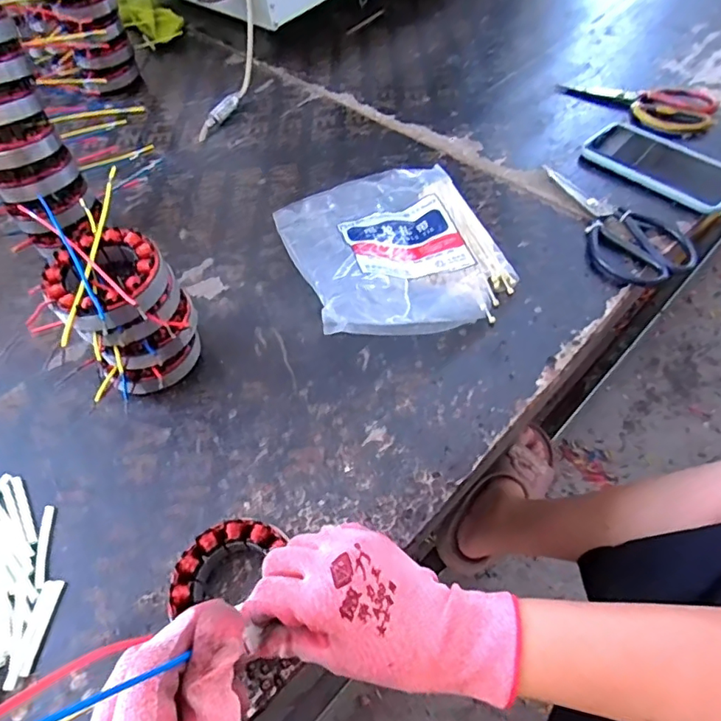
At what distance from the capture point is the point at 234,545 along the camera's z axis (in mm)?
367

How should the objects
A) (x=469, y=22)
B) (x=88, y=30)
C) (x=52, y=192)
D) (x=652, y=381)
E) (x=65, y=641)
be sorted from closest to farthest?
(x=65, y=641), (x=52, y=192), (x=88, y=30), (x=469, y=22), (x=652, y=381)

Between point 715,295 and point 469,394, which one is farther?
point 715,295

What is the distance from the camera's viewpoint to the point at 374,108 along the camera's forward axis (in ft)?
2.33

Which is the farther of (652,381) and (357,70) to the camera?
(652,381)

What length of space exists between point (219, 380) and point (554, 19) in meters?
0.81

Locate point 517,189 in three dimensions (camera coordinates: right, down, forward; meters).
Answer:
(0.180, -0.197, 0.597)

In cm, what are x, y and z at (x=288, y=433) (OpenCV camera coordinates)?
(-6.1, 6.1, 43.9)

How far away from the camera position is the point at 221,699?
22.6 cm

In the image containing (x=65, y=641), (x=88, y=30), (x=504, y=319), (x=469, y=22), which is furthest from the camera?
(x=469, y=22)

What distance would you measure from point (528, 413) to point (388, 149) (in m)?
0.40

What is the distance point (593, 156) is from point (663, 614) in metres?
0.51

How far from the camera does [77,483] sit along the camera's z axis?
424 mm

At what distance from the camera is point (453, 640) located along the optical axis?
0.27 metres

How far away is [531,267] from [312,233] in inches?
9.12

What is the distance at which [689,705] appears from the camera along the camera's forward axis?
25.5cm

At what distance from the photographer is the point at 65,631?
359mm

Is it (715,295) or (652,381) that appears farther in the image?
(715,295)

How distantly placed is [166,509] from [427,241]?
1.126 feet

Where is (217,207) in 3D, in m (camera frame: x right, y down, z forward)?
(-0.171, -0.184, 0.624)

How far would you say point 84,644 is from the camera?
1.159 feet

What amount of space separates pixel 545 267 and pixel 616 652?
0.36 metres

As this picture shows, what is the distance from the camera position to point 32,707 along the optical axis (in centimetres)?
33.3
